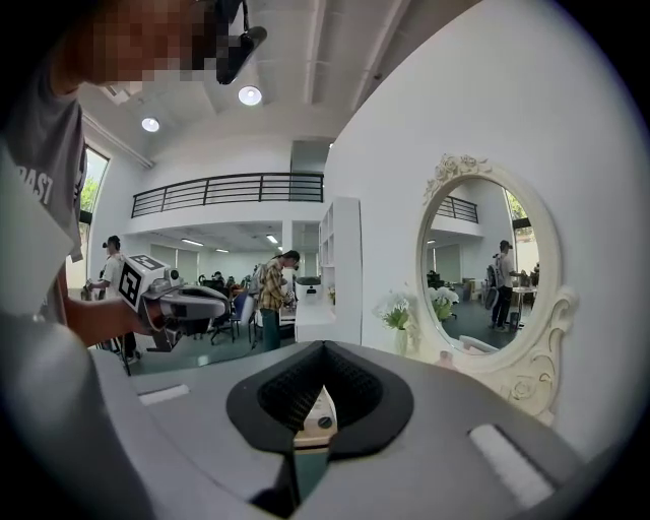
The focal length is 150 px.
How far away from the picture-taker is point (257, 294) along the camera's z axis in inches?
73.28

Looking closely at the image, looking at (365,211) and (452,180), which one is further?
(365,211)

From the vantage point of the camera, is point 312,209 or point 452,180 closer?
point 452,180

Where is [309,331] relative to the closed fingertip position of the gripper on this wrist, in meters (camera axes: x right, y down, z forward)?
(-0.153, 0.551, 1.189)

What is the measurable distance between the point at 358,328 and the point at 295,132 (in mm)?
4888

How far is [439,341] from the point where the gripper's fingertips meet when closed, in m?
0.637

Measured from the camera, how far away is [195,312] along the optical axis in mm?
185

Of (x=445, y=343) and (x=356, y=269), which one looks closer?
(x=445, y=343)

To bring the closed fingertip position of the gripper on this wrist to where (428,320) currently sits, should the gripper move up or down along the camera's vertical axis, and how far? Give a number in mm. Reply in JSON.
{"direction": "down", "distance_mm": 188}

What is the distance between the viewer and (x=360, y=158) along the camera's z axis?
4.236 feet

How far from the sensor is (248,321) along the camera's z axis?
1770 mm

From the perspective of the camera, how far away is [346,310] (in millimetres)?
1356

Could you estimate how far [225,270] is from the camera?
613.4cm

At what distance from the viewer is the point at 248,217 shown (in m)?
3.216

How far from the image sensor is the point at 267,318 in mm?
1791

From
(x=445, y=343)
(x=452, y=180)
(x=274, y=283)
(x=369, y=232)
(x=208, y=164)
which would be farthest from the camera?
(x=208, y=164)

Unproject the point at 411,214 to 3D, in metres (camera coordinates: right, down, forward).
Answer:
(0.413, -0.239, 0.678)

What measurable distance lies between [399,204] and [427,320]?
1.995 feet

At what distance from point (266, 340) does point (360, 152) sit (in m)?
2.395

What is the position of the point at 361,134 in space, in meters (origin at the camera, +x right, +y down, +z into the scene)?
(0.326, -1.251, 1.213)

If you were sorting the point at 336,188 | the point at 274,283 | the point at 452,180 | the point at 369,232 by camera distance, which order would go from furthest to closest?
the point at 336,188 > the point at 274,283 > the point at 369,232 > the point at 452,180

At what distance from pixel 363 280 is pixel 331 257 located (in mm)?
450

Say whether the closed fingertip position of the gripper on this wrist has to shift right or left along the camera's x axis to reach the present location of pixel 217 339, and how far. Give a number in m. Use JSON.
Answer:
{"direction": "left", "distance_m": 1.943}

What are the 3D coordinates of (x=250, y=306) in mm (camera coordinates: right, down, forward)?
(-979, 541, 1801)

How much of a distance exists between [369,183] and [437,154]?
0.725m

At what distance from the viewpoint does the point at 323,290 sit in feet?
6.681

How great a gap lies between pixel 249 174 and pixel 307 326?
12.721 ft
